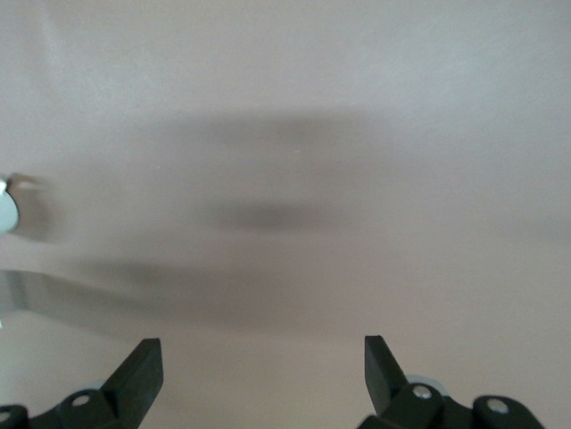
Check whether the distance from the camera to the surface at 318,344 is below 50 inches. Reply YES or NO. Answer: YES.
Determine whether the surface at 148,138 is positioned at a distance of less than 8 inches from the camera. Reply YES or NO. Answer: NO.
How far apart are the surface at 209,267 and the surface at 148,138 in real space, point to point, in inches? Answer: Approximately 7.5 inches.
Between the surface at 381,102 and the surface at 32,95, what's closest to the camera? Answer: The surface at 381,102.
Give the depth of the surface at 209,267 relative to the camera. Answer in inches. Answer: Approximately 19.2 inches.
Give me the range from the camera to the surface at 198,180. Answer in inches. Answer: Approximately 17.7 inches.
